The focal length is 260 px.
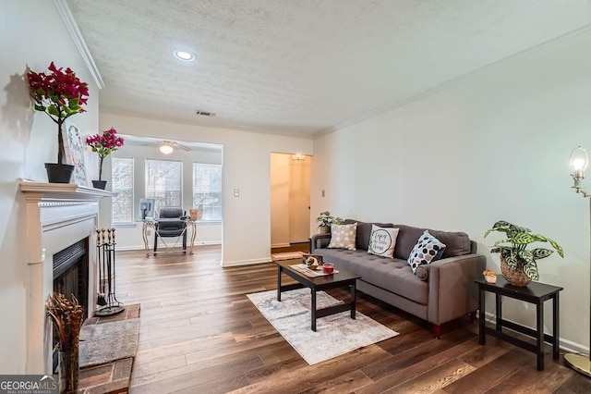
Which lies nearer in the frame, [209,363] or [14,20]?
[14,20]

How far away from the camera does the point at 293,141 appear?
5375mm

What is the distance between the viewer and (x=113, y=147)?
2.69 m

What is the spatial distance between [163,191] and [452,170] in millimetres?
6410

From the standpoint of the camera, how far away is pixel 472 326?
8.52 feet

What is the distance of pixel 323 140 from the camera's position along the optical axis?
5.29 meters

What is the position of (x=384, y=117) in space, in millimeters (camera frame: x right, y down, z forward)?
(1360, -1205, 3914)

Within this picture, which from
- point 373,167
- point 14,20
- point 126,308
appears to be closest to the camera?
point 14,20

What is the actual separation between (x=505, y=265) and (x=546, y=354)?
2.48 ft

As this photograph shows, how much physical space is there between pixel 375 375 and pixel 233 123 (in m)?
4.17

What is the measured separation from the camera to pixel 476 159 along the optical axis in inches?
111

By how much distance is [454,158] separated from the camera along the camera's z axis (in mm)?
3006

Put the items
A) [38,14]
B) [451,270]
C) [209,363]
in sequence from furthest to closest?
[451,270] → [209,363] → [38,14]

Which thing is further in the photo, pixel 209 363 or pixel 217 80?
pixel 217 80

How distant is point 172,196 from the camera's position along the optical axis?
6.74m

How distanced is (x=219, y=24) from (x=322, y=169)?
3623mm

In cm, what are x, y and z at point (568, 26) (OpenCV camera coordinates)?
(218, -136, 204)

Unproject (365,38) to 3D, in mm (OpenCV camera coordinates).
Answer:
(589, -1338, 2166)

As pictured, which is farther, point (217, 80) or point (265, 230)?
point (265, 230)

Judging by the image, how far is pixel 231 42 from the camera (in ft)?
7.25

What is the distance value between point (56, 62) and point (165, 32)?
2.59 ft

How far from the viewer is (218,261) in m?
5.08

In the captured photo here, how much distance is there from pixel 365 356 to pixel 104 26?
132 inches
